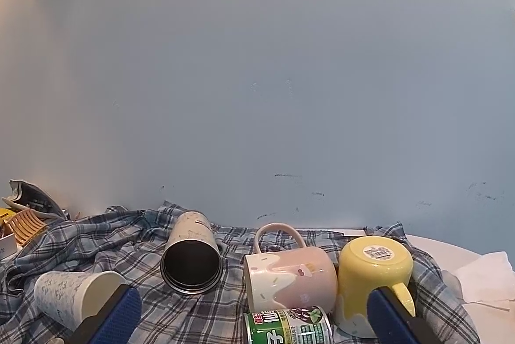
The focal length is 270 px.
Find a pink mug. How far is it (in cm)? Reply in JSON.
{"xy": [290, 278], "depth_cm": 26.4}
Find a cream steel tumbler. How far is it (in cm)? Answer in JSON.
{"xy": [191, 259], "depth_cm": 38.0}
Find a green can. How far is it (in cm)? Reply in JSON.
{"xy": [288, 342], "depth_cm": 19.8}
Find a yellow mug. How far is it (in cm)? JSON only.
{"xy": [374, 280], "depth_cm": 23.7}
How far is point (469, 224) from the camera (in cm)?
49.5
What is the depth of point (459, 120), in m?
0.431
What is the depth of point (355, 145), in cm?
48.9
